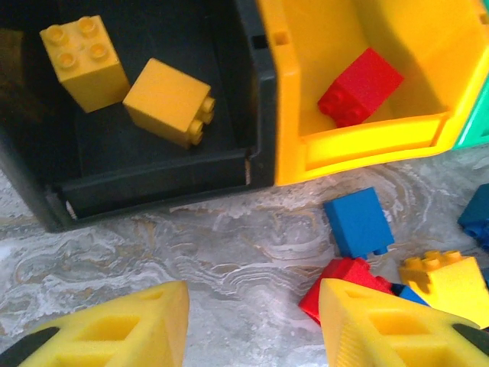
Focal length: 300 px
Prompt: If this photo were mirrored by mistake, on which side of the yellow brick located at [82, 53] would the blue brick located at [361, 228] appear, left or right? Return JSON.
Response: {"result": "left"}

Prompt: The yellow bin located at [433, 40] should sit in the middle of the final image. Trimming is not allowed, only adding canvas: which side, right or left? Return JSON.
Response: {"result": "right"}

Prompt: If the robot grabbed the yellow brick located at [82, 53] when it meant to grab the blue brick located at [361, 228], did it err to the right or left? Return JSON.
Response: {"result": "left"}

Prompt: Cropping in from just one edge, from which edge, top or bottom, would the yellow brick located at [82, 53] survive longer than the blue brick located at [361, 228]? Return JSON.
Response: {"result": "bottom"}

